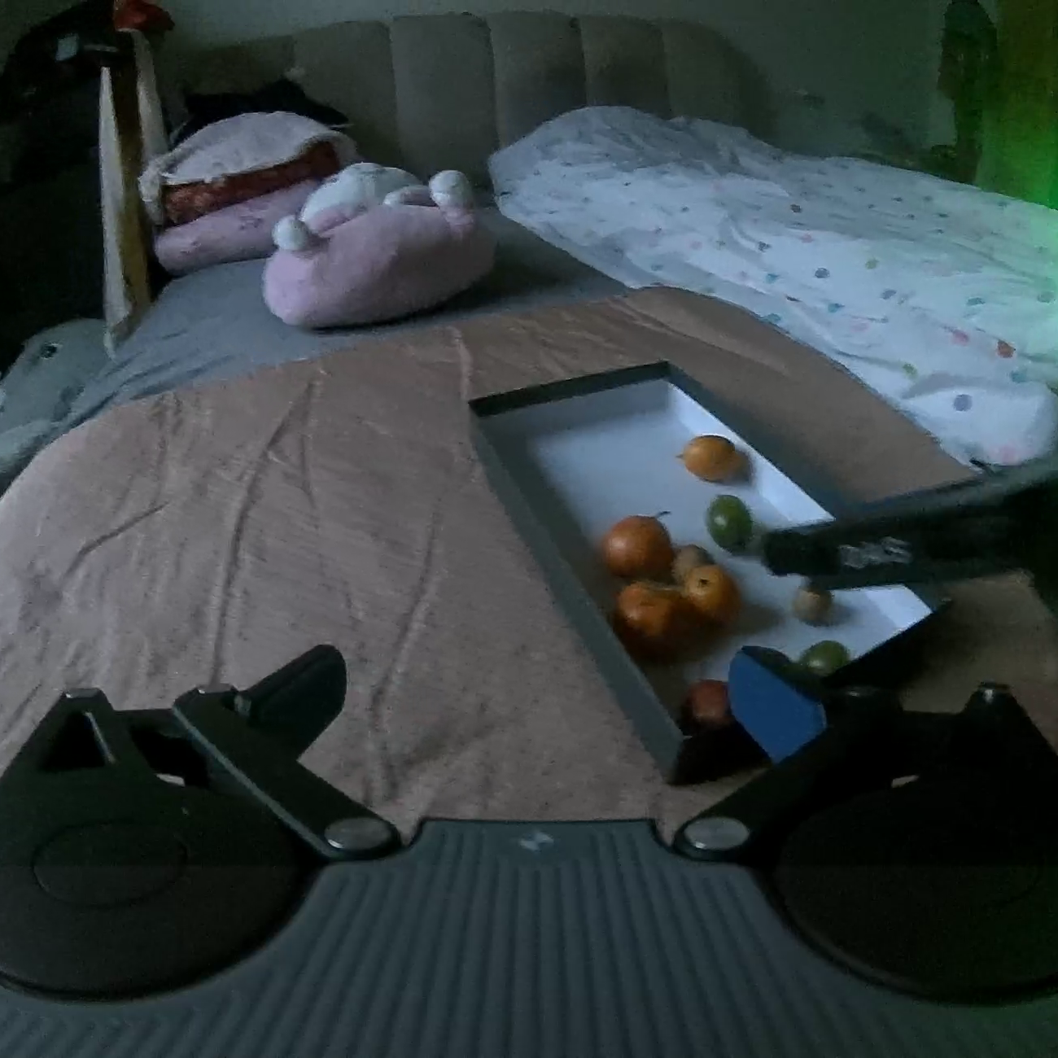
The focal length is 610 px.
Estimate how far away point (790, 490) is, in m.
0.378
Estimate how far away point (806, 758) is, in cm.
7.6
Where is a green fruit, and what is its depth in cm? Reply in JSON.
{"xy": [727, 516], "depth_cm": 35.0}
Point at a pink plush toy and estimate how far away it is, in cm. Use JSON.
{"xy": [360, 259], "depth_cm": 64.3}
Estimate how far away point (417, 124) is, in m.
1.596
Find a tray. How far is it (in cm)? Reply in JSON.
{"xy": [578, 453], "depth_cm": 44.9}
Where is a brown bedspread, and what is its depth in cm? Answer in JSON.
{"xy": [220, 531], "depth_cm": 39.5}
